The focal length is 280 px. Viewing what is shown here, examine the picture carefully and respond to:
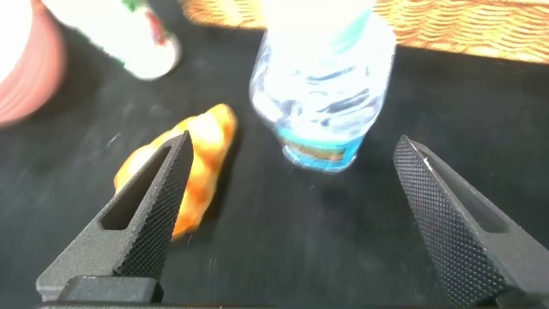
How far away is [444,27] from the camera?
0.211 metres

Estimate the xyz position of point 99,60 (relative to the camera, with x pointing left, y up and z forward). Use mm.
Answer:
(191, 107, 305)

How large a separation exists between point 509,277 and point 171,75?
0.961 ft

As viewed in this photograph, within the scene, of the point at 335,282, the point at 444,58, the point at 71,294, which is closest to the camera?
the point at 71,294

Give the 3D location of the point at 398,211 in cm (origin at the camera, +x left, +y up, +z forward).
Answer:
(-9.7, -4.2, 21.5)

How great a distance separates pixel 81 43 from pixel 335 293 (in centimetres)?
36.9

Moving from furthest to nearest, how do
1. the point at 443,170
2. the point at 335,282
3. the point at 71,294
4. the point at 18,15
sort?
the point at 18,15, the point at 335,282, the point at 443,170, the point at 71,294

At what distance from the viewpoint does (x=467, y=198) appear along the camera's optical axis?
0.290 feet

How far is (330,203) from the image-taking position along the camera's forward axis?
0.227 meters

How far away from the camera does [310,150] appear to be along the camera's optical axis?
0.163 meters

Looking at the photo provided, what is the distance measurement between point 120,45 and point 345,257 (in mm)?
251

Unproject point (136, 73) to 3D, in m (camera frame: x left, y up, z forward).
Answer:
(0.136, 0.084, 0.278)

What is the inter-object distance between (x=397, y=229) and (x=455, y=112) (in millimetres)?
106

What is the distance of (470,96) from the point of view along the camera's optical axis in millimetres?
224

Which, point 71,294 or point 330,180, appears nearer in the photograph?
point 71,294

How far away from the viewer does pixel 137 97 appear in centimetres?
28.5

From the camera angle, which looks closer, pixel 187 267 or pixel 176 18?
pixel 187 267

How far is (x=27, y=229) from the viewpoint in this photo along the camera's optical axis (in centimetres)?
27.6

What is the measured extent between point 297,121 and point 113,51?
0.202m

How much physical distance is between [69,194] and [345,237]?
0.881ft

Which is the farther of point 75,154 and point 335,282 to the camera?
point 75,154

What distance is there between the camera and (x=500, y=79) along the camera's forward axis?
223mm

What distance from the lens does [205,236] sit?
24.2cm
